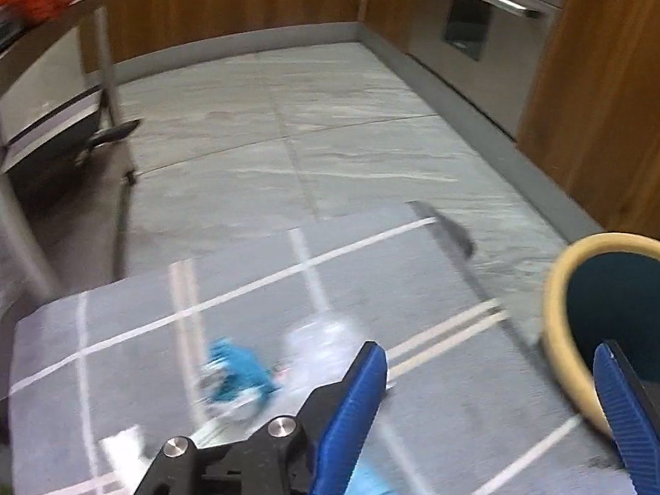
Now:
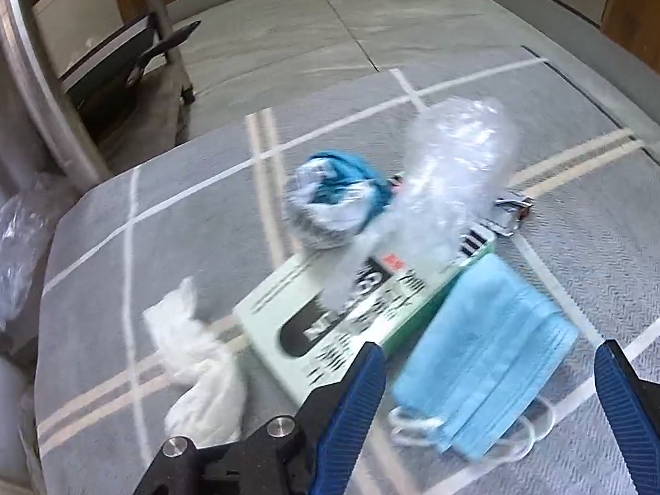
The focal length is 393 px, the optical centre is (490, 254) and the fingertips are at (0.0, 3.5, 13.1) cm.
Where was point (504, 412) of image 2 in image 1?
out of view
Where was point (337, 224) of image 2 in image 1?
[236, 417]
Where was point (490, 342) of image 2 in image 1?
out of view
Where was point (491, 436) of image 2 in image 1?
out of view
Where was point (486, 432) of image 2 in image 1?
out of view
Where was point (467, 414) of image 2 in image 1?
out of view
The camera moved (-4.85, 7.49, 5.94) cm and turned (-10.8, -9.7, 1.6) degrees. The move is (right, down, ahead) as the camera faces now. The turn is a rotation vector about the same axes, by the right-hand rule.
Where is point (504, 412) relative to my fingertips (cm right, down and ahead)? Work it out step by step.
Match in image 1: out of view, so can't triangulate
Estimated depth ≈ 15.1 cm
Right of the camera ≈ 0.6 cm
Down from the camera ≈ 6.4 cm
From the fingertips = (right, down, depth) - fingertips = (0.6, 6.4, 15.1) - (0.0, 3.5, 13.1) = (0.6, 2.9, 2.0) cm
Between the fingers? no
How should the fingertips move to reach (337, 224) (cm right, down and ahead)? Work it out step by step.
Match in image 1: (236, 417)
Lens distortion: too large to triangulate
Estimated depth ≈ 15.6 cm
Right of the camera ≈ -6.4 cm
Down from the camera ≈ -1.3 cm
From the fingertips = (right, down, depth) - fingertips = (-6.4, -1.3, 15.6) - (0.0, 3.5, 13.1) = (-6.4, -4.8, 2.5) cm
Between the fingers? no
